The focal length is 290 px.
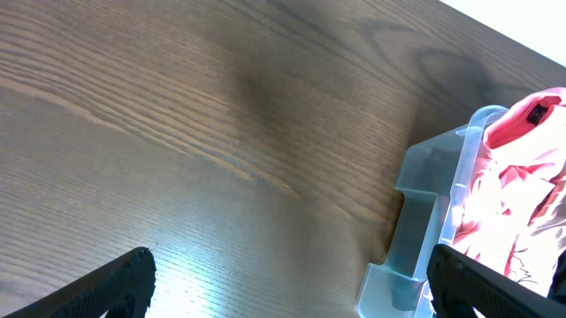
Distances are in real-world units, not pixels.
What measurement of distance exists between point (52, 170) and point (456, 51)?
1.823ft

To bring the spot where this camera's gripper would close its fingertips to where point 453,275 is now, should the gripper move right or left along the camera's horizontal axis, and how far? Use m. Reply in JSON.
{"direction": "right", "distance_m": 0.045}

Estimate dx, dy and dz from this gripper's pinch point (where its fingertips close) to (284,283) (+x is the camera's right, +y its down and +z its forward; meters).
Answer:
(0.001, 0.119, 0.256)

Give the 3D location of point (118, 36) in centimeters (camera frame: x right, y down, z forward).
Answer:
(-19.7, -14.7, 33.8)

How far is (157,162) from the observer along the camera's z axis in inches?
13.19

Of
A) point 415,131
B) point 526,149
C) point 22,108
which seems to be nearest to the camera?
point 526,149

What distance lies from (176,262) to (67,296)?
0.29 meters

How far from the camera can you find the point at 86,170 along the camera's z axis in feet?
1.05

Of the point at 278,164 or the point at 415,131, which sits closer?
the point at 278,164

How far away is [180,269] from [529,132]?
37.4cm

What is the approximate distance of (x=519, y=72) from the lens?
1.466 feet

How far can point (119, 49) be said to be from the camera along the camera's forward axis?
13.27 inches

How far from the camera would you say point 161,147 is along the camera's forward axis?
0.34 meters

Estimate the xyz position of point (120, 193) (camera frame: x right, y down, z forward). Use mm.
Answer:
(-186, 39, 325)

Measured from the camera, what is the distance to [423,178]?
343 mm

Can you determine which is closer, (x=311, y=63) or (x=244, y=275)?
(x=244, y=275)

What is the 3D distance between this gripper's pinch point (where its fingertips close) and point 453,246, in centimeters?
22.9

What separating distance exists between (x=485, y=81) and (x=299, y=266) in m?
0.39

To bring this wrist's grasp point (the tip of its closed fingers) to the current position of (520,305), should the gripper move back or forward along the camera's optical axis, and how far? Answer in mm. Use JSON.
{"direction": "back", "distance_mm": 37}

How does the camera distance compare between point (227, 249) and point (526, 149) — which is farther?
point (227, 249)

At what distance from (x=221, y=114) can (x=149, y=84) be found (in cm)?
9.1

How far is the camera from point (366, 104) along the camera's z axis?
0.39 m

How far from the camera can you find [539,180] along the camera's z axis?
0.25 meters

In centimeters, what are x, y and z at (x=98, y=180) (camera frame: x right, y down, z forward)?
(-21.0, 2.4, 32.1)

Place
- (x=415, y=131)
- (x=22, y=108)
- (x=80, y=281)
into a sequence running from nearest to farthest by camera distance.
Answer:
(x=80, y=281) < (x=22, y=108) < (x=415, y=131)

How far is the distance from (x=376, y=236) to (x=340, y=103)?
18.3 cm

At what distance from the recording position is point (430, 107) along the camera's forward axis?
41.1cm
